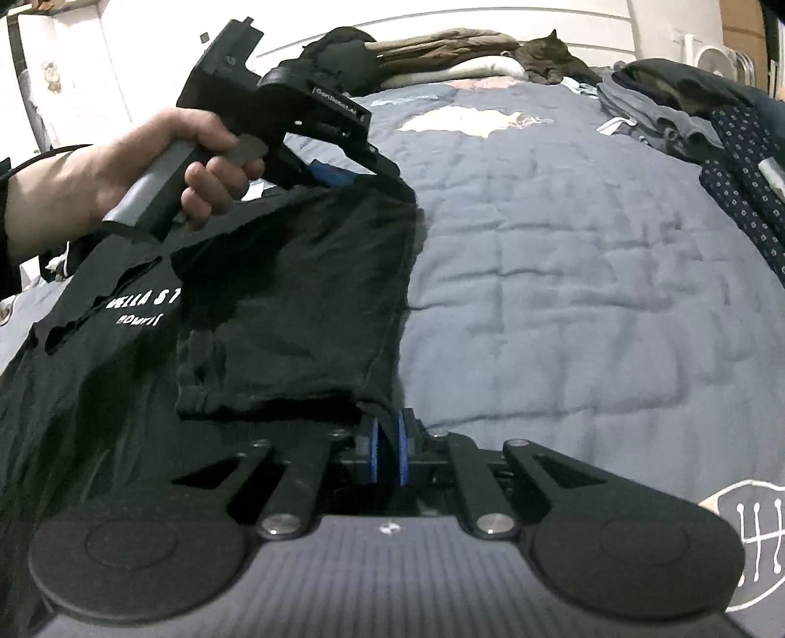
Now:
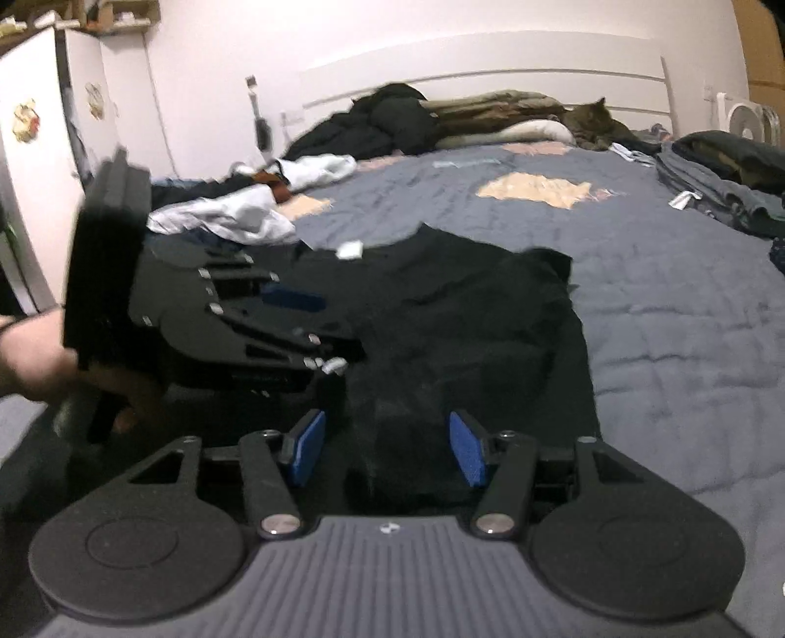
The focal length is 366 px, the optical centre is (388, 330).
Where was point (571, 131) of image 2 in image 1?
[523, 66]
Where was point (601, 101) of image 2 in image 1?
[553, 33]
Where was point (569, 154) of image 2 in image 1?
[513, 87]
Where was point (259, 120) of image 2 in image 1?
hidden
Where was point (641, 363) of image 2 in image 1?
[486, 278]
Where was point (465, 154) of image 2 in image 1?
[407, 91]
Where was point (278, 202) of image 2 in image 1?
hidden
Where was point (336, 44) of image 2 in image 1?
out of view
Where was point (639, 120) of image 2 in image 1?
[601, 58]
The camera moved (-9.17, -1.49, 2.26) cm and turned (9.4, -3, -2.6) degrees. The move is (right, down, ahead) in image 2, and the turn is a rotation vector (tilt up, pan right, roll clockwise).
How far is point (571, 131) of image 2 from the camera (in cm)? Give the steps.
In image 1: (523, 66)
Lens distortion: too large to triangulate
Depth ≈ 101.6 cm
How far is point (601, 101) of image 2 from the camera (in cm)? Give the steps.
In image 1: (553, 33)
Lens distortion: too large to triangulate
Depth ≈ 94.2 cm
